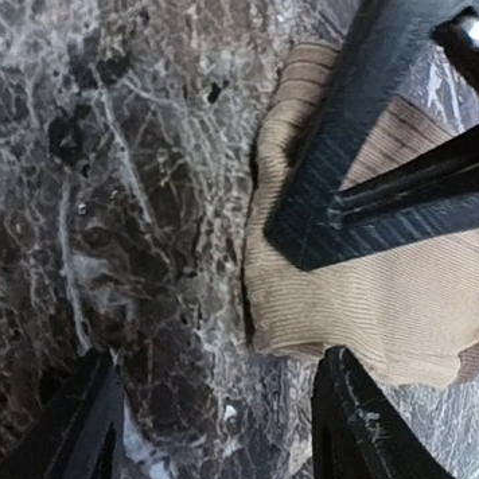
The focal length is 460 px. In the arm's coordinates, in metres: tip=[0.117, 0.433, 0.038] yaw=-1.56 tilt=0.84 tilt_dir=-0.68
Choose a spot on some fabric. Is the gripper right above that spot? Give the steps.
Fabric: at (415, 308)
Going straight down, the gripper lands at: (153, 338)
Gap right in the image: about 0.087 m
Gap up in the image: about -0.003 m
Image right, in the arm's axes = (cos(yaw), sin(yaw)) = (cos(-1.56), sin(-1.56)) = (0.011, -1.000)
Image up, in the arm's axes = (-sin(yaw), cos(yaw)) = (1.000, 0.011)
Move = gap right * image right + gap up * image up = 0.087 * (0.011, -1.000) + (-0.003) * (1.000, 0.011) = (-0.002, -0.087) m
New position = tip + move = (0.117, 0.433) + (-0.002, -0.087) = (0.115, 0.346) m
Distance to move = sqrt((-0.002)^2 + (-0.087)^2) = 0.087 m
Lined up (within 0.02 m)? 0.087 >= 0.02, so no
